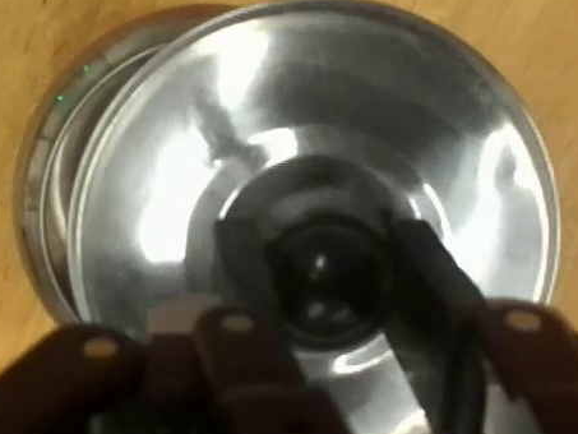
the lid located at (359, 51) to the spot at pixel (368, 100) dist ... 0.9 centimeters.
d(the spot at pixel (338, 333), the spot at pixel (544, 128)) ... 19.6 centimeters.
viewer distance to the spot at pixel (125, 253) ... 18.1 centimeters.
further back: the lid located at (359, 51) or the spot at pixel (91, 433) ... The lid located at (359, 51).
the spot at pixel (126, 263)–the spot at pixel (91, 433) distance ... 7.5 centimeters.
